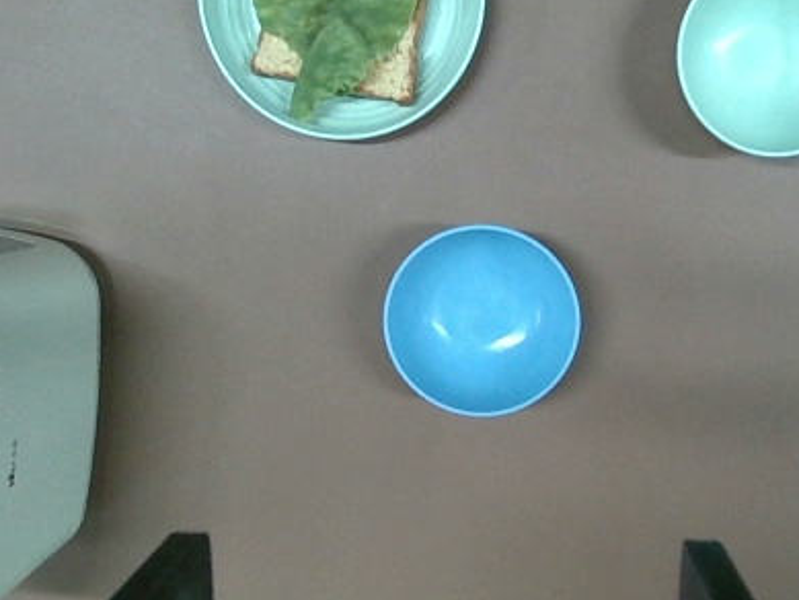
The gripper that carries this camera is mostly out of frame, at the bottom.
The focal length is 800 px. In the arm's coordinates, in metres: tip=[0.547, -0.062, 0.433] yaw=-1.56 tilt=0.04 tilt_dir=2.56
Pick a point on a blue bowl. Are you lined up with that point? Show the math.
Blue bowl: pixel (483, 313)
Going straight down, the gripper lands at: (495, 297)
Offset right in the picture ≈ -0.009 m
Offset up in the picture ≈ -0.012 m
Picture right, in the arm's axes = (cos(yaw), sin(yaw)) = (cos(-1.56), sin(-1.56)) = (0.011, -1.000)
Picture up, in the arm's axes = (-sin(yaw), cos(yaw)) = (1.000, 0.011)
Move = offset right · picture right + offset up · picture up = -0.009 · (0.011, -1.000) + (-0.012) · (1.000, 0.011) = (-0.012, 0.009) m
Goal = tip + move = (0.547, -0.062) + (-0.012, 0.009) = (0.535, -0.053) m
Distance to move = √((-0.012)² + 0.009²) = 0.015 m
Lined up (within 0.02 m)? 0.015 < 0.02, so yes
